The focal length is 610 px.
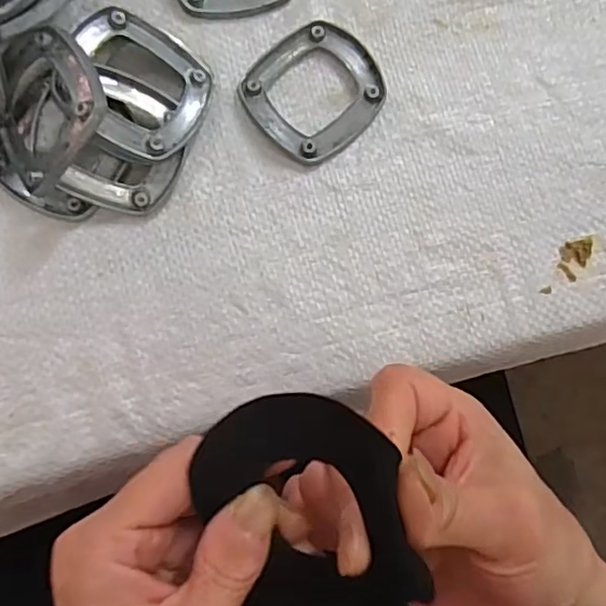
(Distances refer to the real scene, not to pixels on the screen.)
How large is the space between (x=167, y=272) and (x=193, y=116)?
70 millimetres

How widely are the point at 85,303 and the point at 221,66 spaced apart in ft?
0.41

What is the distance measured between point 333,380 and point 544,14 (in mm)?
207

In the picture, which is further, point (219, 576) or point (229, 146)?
point (229, 146)

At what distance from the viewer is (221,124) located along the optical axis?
0.920ft

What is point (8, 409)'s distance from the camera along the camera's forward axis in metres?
0.26

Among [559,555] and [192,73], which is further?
[192,73]

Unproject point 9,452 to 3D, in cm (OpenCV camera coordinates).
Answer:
(-12.4, 6.2, 26.1)

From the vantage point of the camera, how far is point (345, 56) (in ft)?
0.93

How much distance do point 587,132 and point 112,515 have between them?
26.5cm

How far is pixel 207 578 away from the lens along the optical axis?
188 mm

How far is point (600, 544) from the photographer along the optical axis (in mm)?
1014

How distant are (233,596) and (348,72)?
0.22 meters

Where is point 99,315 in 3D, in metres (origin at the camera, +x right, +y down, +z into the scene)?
(-0.089, 0.005, 0.268)

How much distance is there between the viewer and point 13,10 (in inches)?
9.47

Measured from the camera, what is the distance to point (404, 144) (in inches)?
11.31

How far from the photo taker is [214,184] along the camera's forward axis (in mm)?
279

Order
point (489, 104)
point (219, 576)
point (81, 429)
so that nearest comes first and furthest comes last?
point (219, 576) → point (81, 429) → point (489, 104)

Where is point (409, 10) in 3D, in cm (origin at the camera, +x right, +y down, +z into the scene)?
(5.2, -14.2, 29.1)

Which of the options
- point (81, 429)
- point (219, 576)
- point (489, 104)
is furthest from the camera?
point (489, 104)

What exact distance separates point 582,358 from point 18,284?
3.104 feet

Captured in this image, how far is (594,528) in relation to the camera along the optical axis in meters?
1.01

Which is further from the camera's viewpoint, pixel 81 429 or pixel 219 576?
pixel 81 429
